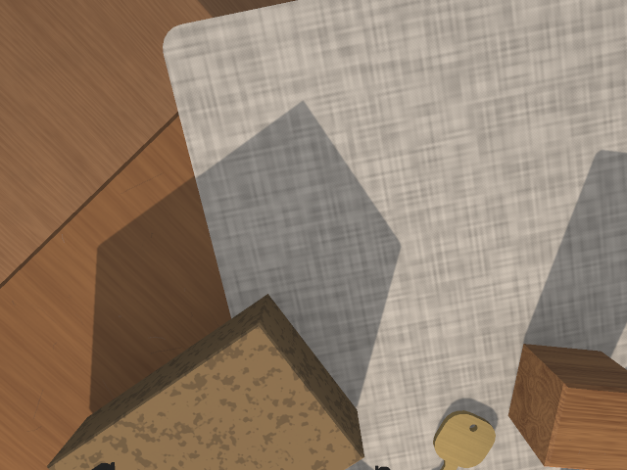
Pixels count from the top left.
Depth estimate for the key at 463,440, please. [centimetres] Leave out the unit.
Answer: 22.0
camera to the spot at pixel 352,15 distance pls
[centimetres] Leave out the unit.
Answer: 18.5
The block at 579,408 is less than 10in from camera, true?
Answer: yes
